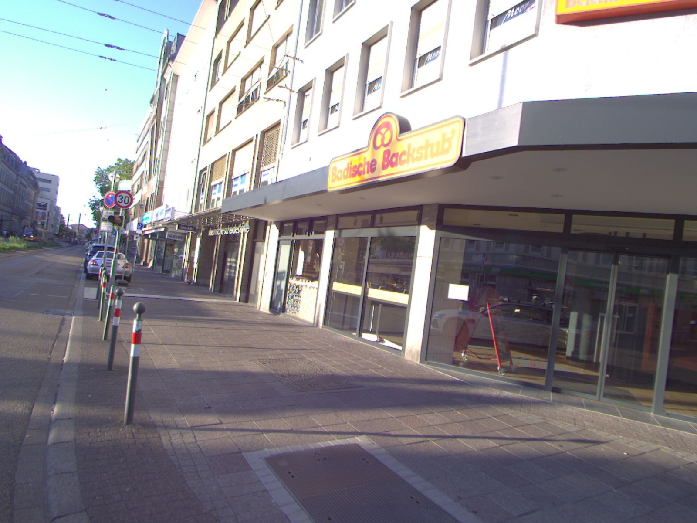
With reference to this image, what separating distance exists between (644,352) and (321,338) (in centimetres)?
622

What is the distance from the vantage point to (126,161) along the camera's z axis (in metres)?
72.4

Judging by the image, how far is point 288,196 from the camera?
885 cm

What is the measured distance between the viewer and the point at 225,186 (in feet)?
64.6

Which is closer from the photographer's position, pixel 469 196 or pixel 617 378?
pixel 469 196

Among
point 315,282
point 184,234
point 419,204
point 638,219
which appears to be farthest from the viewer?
point 184,234

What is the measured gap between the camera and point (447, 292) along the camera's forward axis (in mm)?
7454

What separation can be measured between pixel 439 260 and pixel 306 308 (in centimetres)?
507

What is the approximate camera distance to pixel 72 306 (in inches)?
399

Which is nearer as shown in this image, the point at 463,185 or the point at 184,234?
the point at 463,185

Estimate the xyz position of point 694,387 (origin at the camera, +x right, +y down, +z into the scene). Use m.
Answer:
(6.89, 2.42, 8.69)

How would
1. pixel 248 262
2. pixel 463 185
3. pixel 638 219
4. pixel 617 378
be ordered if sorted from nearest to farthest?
pixel 463 185
pixel 638 219
pixel 617 378
pixel 248 262

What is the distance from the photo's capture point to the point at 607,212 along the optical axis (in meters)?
6.36

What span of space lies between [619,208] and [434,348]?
341 cm

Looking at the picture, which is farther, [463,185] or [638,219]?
[638,219]

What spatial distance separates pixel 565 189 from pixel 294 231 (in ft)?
26.4

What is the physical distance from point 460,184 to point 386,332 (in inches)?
222

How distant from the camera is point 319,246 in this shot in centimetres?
1273

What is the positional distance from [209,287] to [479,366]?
49.0 ft

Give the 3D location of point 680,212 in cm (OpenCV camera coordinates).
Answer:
(450, -64, 598)

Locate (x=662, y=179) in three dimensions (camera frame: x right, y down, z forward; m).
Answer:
(3.39, -0.85, 4.76)

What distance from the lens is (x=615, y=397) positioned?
6.08 m

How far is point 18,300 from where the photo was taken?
373 inches
